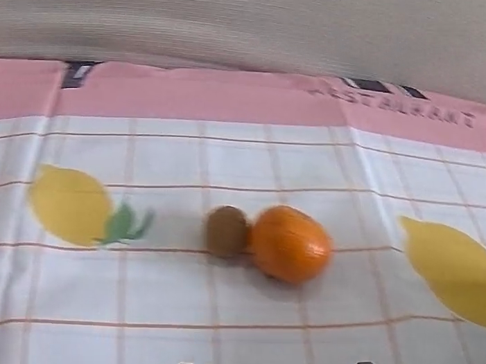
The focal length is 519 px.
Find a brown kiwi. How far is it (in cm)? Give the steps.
Pixel: (227, 229)
Endpoints: (226, 205), (226, 260)
Size in the image = 260 − 205 = 55 px
True size ≈ 3.1 cm
Depth = focal length × true size / size in the image = 519 × 3.1 / 55 = 29.3 cm
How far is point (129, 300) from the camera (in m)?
0.272
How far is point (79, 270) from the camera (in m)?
0.276
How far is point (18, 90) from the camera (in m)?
0.367
